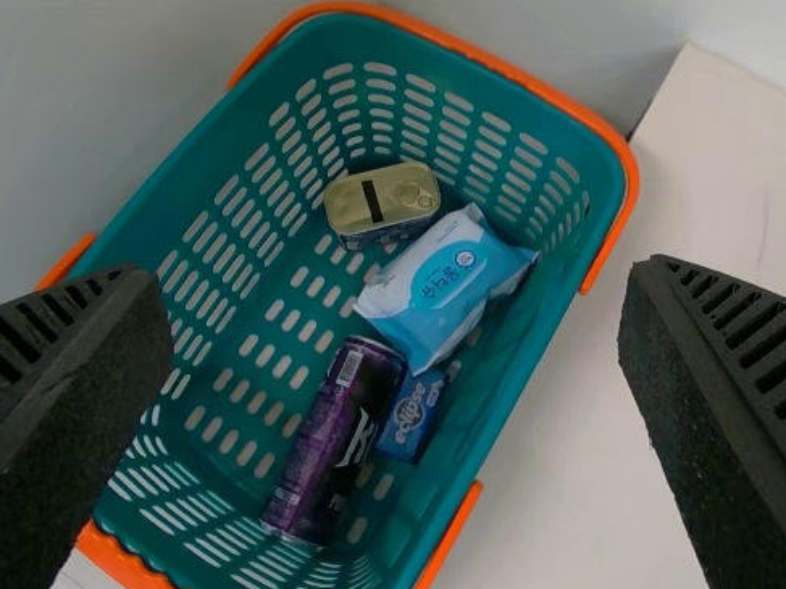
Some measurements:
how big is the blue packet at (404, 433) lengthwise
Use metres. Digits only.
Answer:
0.075
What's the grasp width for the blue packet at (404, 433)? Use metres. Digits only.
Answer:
0.031
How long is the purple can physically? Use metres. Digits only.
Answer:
0.149
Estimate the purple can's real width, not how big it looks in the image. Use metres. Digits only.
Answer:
0.053
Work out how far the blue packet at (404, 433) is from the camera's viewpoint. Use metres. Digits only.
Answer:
0.497
